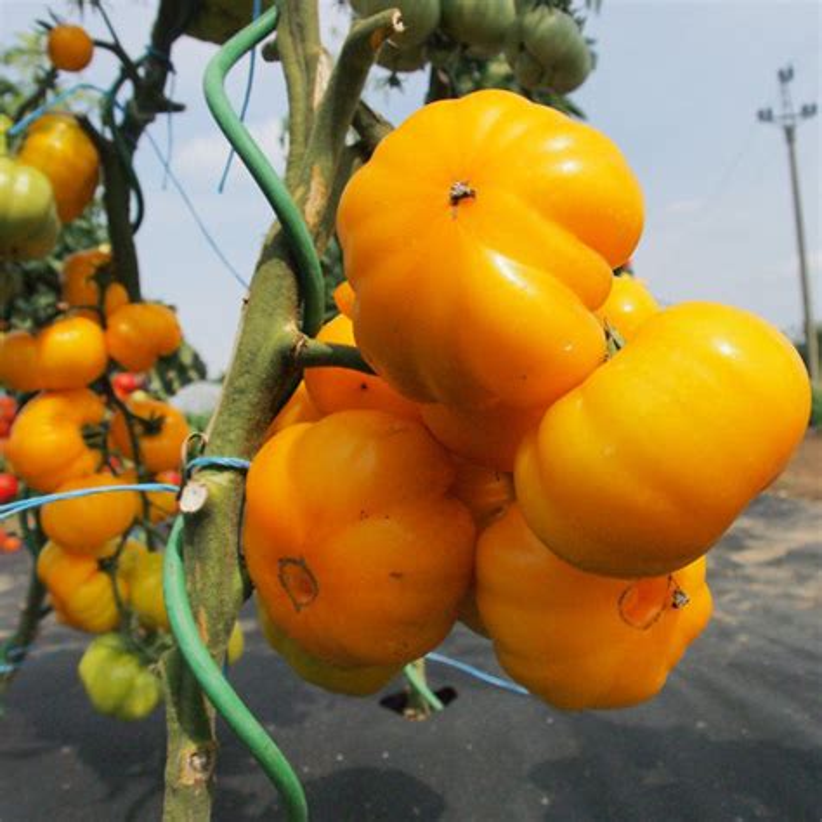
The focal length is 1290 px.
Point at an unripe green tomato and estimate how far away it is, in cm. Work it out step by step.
Location: (118, 680)
Edge pixels: (91, 644), (144, 717)
Size in pixels = sqrt((144 - 91)^2 + (717 - 644)^2) = 90 px
Actual size ≈ 5.9 cm
Depth = focal length * actual size / size in pixels = 1290 * 5.9 / 90 = 84.6 cm
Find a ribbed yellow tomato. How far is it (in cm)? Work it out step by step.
Location: (488, 250)
Edge pixels: (436, 399), (536, 104)
Size in pixels = sqrt((536 - 436)^2 + (399 - 104)^2) = 311 px
Actual size ≈ 9.7 cm
Depth = focal length * actual size / size in pixels = 1290 * 9.7 / 311 = 40.2 cm
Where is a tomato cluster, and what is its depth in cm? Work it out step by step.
Location: (510, 425)
Edge pixels: (510, 675), (552, 113)
Size in pixels = sqrt((552 - 510)^2 + (675 - 113)^2) = 564 px
Actual size ≈ 17.7 cm
Depth = focal length * actual size / size in pixels = 1290 * 17.7 / 564 = 40.5 cm
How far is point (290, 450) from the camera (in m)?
0.432
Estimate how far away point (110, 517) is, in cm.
79.0
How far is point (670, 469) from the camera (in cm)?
38.4
